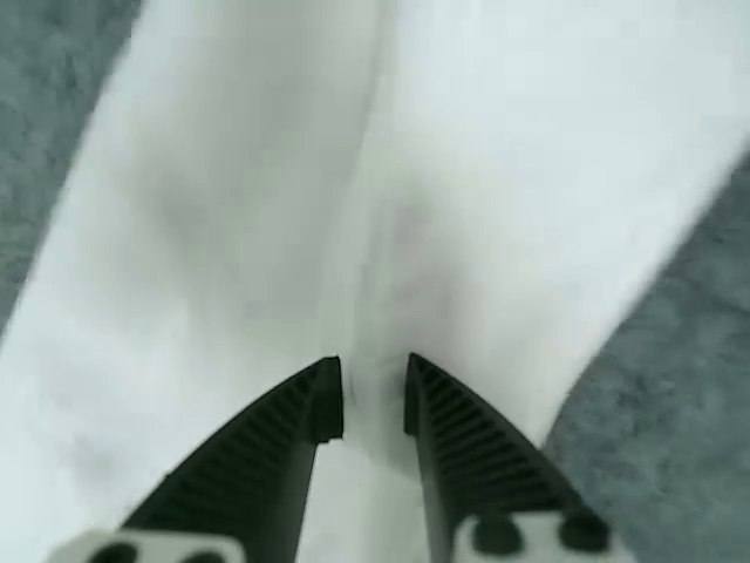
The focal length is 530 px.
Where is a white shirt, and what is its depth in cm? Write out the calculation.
Pixel: (234, 177)
Edges: (28, 281), (648, 281)
Apparent span = 648 - 28 = 620 px
Physical span ≈ 17.4 cm
Depth = focal length · physical span / apparent span = 530 · 17.4 / 620 = 14.9 cm
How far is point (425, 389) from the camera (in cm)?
11.6
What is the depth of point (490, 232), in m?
0.135
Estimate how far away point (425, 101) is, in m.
0.136
